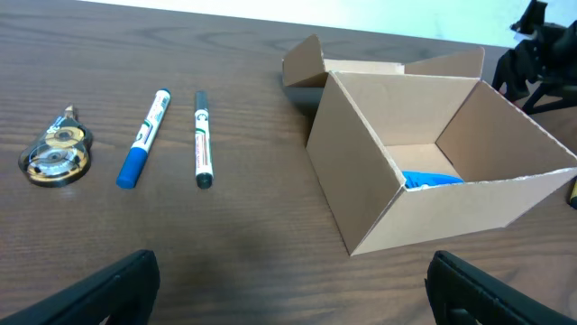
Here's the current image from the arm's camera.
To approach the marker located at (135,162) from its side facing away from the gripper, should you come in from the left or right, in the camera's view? Left
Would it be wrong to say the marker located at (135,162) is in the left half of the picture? No
